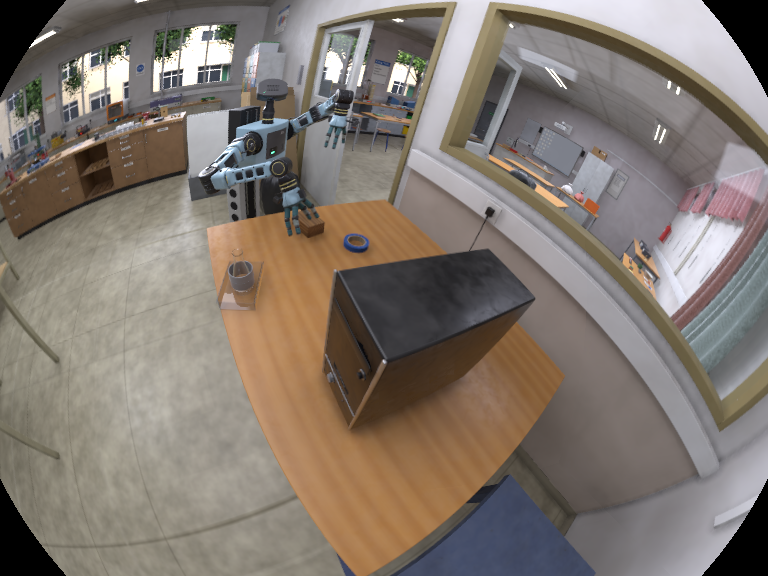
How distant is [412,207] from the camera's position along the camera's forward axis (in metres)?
1.54

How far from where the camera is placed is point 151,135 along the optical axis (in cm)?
200.8

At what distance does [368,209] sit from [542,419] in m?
1.53

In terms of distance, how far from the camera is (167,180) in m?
2.59

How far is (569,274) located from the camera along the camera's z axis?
2.775ft

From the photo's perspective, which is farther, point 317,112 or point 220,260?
point 317,112

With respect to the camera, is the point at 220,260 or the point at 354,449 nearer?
the point at 354,449

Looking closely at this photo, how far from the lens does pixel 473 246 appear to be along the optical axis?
126.0 centimetres

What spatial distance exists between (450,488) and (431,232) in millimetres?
1281

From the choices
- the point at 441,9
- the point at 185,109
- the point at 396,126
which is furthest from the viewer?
the point at 396,126

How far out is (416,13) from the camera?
3.219 feet

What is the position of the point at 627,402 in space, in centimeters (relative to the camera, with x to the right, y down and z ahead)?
(108.1, 50.9, 69.9)

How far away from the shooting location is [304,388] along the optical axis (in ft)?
2.08

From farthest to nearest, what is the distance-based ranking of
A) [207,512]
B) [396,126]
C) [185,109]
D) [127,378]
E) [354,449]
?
[396,126] > [185,109] > [127,378] > [207,512] > [354,449]

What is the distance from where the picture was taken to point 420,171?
133.8 cm

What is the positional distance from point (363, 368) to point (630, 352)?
1045 millimetres

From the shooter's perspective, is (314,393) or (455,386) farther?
(455,386)

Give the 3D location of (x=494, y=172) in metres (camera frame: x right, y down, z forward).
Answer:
(0.505, -0.527, 1.026)

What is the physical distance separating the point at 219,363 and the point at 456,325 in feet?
4.84

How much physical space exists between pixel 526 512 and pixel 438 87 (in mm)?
1879

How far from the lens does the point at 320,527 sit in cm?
38.9

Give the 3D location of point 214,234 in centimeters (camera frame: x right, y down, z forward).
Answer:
(-75.3, -23.8, 96.1)

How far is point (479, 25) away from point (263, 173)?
1259 mm
